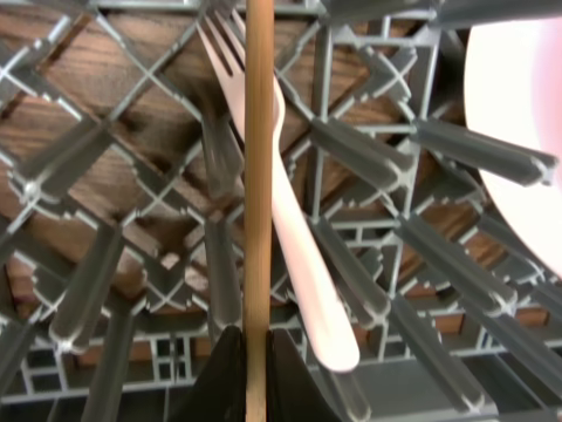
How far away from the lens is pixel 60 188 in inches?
4.05

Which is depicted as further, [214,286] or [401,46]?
[401,46]

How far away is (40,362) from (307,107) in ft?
0.668

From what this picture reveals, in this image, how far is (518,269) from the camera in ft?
0.788

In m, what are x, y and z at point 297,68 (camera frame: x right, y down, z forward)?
(0.008, -0.068, 0.182)

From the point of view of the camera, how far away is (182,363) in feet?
0.744

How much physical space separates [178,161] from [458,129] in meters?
0.127

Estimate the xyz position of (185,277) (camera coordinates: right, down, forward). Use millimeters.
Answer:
(-53, 37, 207)

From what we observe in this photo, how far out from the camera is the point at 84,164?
0.122 m

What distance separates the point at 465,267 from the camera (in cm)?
16.8

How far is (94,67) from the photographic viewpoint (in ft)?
0.549

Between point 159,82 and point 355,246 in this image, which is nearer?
point 159,82

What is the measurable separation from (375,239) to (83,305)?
15.2 cm

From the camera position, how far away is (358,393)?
0.548 feet

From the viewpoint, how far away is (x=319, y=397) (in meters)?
0.061

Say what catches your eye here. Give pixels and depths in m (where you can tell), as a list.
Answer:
- thin wooden chopstick (258, 176): 0.089 m
- white fork (295, 264)

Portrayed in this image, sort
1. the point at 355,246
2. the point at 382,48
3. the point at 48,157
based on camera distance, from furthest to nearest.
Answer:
the point at 355,246
the point at 382,48
the point at 48,157

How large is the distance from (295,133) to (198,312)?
0.119 meters
